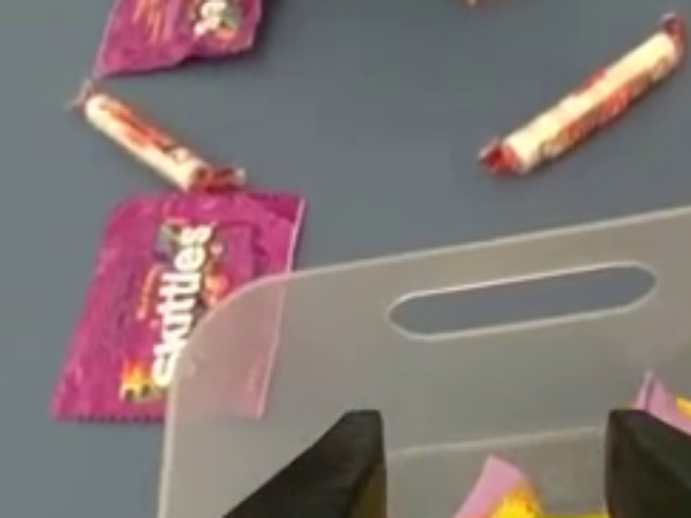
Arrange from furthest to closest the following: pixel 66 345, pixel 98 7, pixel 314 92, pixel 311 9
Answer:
pixel 98 7 > pixel 311 9 > pixel 314 92 > pixel 66 345

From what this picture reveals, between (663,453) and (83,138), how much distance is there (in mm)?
306

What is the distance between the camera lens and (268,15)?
0.36 m

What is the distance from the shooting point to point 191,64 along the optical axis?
0.36m

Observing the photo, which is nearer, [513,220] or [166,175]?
[513,220]

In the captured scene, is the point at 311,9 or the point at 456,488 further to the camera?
the point at 311,9

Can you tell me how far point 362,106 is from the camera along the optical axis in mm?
324

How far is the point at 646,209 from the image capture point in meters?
0.27

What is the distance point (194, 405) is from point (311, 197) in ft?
0.42

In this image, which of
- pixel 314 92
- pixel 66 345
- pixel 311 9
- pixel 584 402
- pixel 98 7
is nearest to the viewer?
pixel 584 402

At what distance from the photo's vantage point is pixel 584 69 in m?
0.30

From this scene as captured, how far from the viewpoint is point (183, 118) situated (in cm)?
34.8

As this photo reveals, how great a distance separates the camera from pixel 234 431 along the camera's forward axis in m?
0.20

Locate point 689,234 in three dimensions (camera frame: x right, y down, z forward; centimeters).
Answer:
(6.7, -0.5, 17.6)

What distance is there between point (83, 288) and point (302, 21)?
0.13m

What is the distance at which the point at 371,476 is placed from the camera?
3.39 inches

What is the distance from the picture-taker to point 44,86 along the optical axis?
1.252 feet

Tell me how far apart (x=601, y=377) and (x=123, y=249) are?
173 millimetres

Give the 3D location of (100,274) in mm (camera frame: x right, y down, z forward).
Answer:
(-82, 6, 317)

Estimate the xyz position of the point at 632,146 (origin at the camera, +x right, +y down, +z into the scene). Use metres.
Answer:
(0.089, -0.035, 0.281)

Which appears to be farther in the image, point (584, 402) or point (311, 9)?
point (311, 9)

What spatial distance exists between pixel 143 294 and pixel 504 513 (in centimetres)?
15.6

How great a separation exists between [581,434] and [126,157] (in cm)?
19.6
